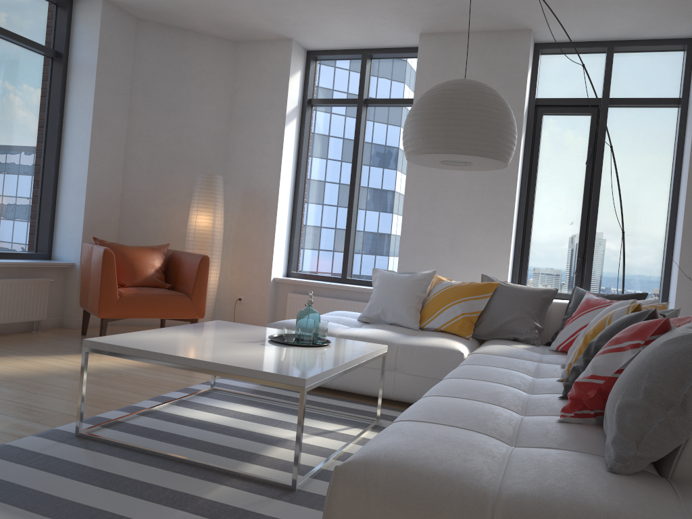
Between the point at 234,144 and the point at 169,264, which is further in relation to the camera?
the point at 234,144

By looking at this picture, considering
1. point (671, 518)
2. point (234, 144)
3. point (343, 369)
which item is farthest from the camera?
point (234, 144)

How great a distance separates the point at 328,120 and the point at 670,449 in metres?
5.27

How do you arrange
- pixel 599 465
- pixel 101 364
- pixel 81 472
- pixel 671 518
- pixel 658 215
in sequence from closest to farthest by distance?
pixel 671 518, pixel 599 465, pixel 81 472, pixel 101 364, pixel 658 215

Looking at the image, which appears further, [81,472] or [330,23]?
[330,23]

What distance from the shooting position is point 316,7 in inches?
203

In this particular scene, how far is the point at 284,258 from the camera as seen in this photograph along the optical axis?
6.28 meters

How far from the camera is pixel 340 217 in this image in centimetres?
629

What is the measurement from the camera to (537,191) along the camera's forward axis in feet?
18.4

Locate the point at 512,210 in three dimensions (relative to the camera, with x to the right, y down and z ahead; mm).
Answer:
(1452, -427, 5223)

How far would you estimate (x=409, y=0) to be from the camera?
4835 millimetres

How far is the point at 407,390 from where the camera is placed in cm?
364

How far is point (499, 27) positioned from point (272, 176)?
2.54 meters

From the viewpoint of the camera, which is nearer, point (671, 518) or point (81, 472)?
point (671, 518)

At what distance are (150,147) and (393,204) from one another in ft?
8.16

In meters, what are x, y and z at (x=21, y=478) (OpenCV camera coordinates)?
(-1.18, 0.79, 2.18)

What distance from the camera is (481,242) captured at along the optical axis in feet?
17.4

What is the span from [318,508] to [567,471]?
3.22 ft

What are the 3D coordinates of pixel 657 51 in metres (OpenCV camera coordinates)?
(2.73, -1.83, 5.26)

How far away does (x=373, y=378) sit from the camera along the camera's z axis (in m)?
3.71

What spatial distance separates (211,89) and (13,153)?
1961mm

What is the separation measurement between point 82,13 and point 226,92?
1.47m

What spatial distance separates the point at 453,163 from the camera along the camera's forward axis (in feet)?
11.4
